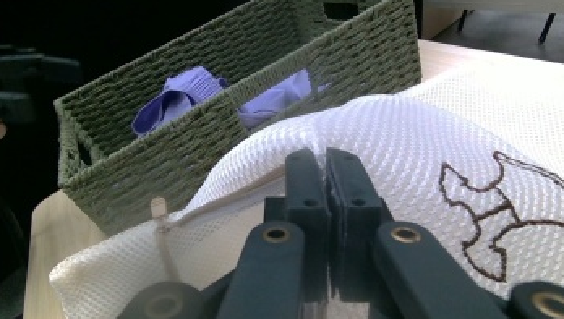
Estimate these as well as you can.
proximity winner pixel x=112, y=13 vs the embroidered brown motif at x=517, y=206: the embroidered brown motif at x=517, y=206
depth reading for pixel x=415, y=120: 0.17 metres
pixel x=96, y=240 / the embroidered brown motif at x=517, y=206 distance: 0.41 metres
